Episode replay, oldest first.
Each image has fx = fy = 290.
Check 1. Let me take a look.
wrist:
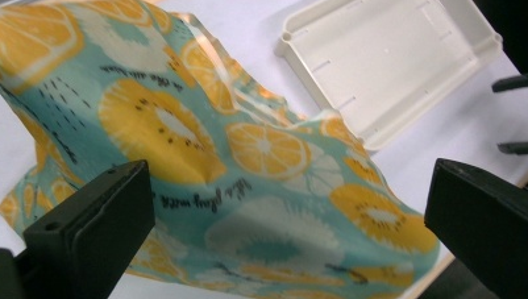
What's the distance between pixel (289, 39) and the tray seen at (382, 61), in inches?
6.3 inches

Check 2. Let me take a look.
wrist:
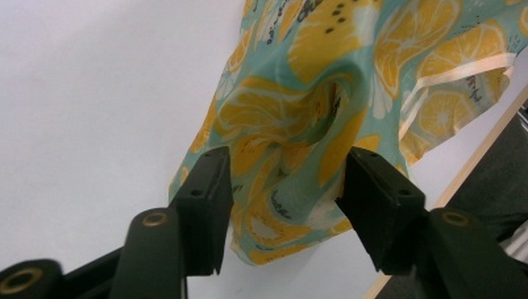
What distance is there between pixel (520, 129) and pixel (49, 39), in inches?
26.7 inches

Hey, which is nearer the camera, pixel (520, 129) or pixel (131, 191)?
pixel (131, 191)

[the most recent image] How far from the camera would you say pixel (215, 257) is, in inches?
3.1 inches

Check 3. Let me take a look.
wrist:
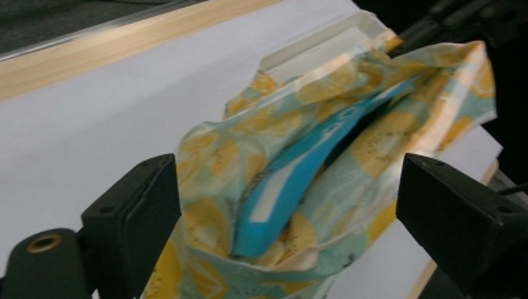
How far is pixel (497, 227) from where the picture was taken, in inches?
2.4 inches

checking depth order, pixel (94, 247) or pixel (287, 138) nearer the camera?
pixel (94, 247)

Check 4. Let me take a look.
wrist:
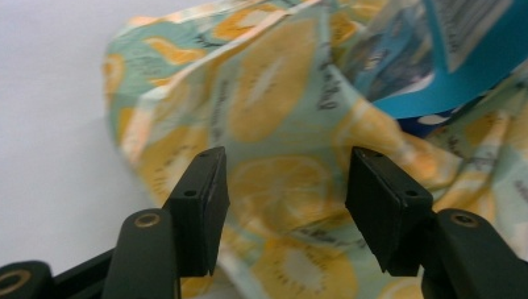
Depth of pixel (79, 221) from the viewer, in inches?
6.4 inches

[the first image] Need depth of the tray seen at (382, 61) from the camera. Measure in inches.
17.0 inches

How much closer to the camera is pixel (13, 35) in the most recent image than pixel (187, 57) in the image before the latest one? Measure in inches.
10.0 inches

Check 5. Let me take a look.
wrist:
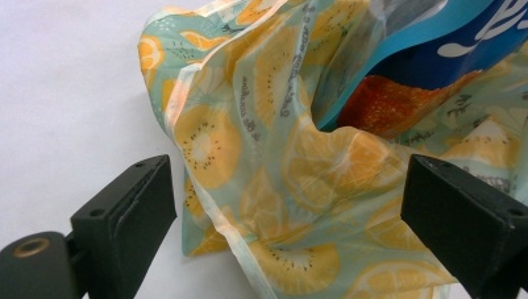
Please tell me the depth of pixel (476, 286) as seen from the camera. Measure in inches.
2.6 inches

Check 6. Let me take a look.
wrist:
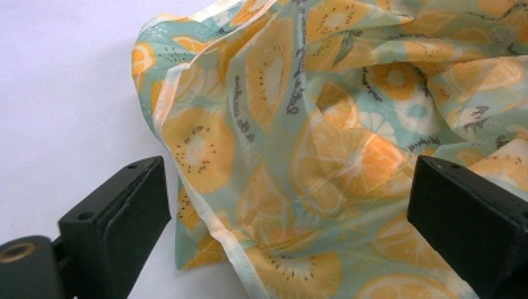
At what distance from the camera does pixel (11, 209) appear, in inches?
6.4 inches

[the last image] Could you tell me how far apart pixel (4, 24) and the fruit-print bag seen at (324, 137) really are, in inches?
9.7 inches

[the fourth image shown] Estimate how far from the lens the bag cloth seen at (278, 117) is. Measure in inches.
4.6 inches

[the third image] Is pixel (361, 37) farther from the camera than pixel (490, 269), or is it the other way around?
pixel (361, 37)

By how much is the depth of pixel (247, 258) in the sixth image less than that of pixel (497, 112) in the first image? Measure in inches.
13.6 inches

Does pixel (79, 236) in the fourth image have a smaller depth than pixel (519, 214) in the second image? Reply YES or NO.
YES

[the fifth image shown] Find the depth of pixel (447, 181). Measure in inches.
3.0 inches

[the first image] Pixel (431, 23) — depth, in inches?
18.5 inches

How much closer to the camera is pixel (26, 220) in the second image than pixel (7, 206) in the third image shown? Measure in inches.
1.6 inches

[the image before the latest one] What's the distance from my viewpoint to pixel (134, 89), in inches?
8.2 inches

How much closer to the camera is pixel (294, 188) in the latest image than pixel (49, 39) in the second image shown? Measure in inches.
6.6 inches

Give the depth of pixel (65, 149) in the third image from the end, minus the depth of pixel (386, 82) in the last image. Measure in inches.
-2.3 inches

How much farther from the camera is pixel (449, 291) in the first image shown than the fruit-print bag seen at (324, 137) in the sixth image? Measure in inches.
14.8 inches

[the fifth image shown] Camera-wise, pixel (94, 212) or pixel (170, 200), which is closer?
pixel (94, 212)

